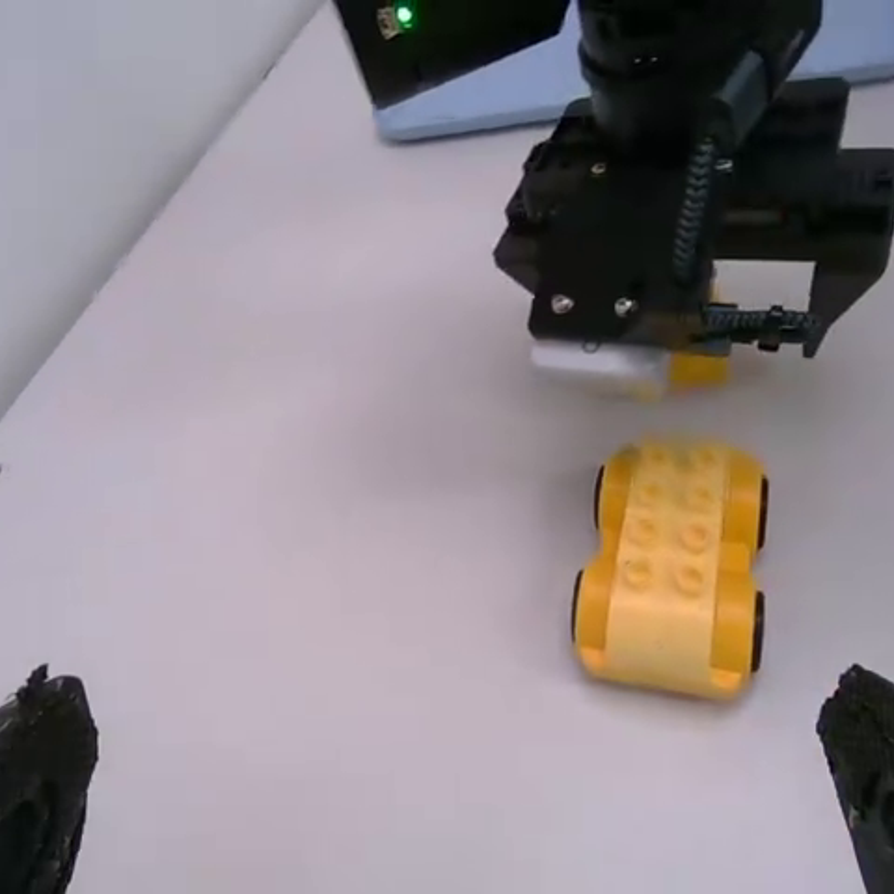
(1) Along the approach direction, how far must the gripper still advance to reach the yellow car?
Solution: 4.4in.
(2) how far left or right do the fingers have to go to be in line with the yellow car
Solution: 2.7in right.
